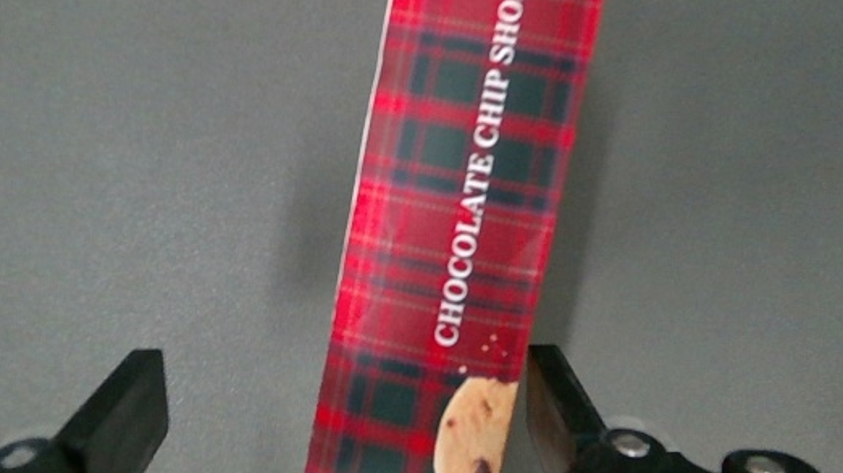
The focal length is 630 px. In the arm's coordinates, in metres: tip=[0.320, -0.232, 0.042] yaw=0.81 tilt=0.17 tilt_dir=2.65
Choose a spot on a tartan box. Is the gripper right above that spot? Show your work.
Tartan box: at (480, 175)
Going straight down, the gripper lands at: (340, 349)
Offset right in the image ≈ 0.032 m
Offset up in the image ≈ 0.047 m
Image right, in the arm's axes = (cos(yaw), sin(yaw)) = (cos(0.81), sin(0.81)) = (0.689, 0.724)
Image up, in the arm's axes = (-sin(yaw), cos(yaw)) = (-0.724, 0.689)
Move = offset right × image right + offset up × image up = 0.032 × (0.689, 0.724) + 0.047 × (-0.724, 0.689) = (-0.012, 0.056) m
Target = tip + move = (0.320, -0.232) + (-0.012, 0.056) = (0.308, -0.176) m
Distance to move = √((-0.012)² + 0.056²) = 0.057 m
Lined up (within 0.02 m)? 0.057 ≥ 0.02, so no
